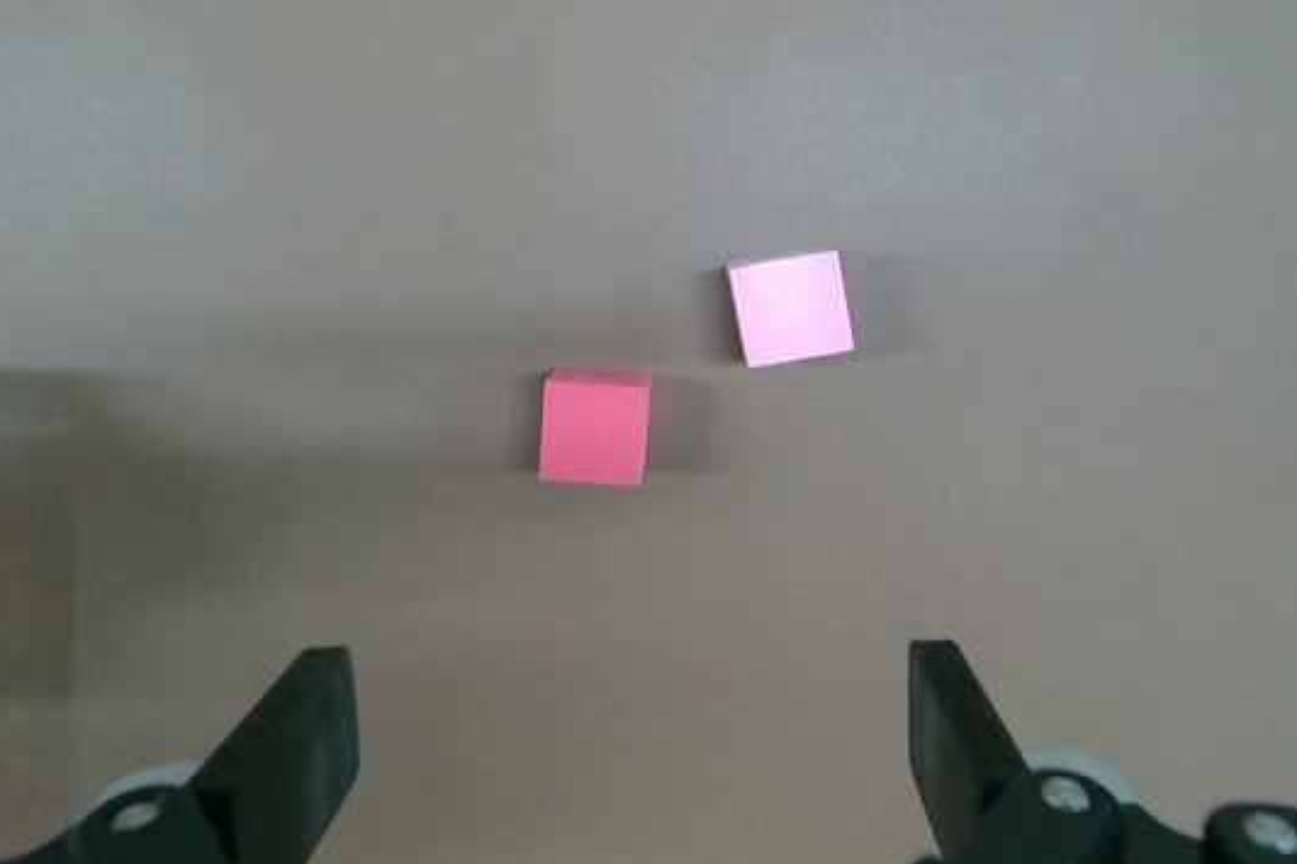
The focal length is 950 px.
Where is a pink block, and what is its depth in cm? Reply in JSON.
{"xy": [597, 407], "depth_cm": 55.1}
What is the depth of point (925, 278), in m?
0.599
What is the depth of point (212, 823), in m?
0.110
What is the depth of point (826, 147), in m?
0.592
